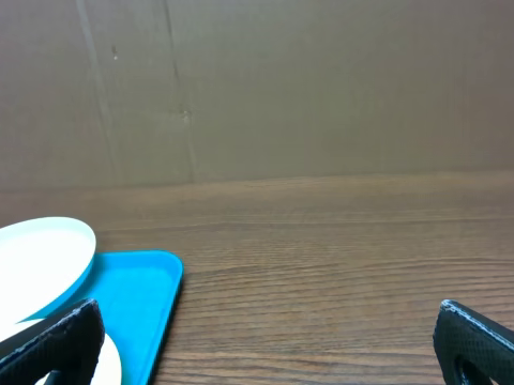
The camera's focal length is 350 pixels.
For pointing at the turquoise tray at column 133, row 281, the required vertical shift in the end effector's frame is down.
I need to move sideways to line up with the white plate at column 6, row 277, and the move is 305 millimetres left.
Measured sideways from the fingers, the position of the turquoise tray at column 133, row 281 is 153 millimetres left.
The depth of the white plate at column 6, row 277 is 402 millimetres.
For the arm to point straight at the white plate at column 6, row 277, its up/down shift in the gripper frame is 188 millimetres down.
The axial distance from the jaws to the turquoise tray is 241 millimetres.
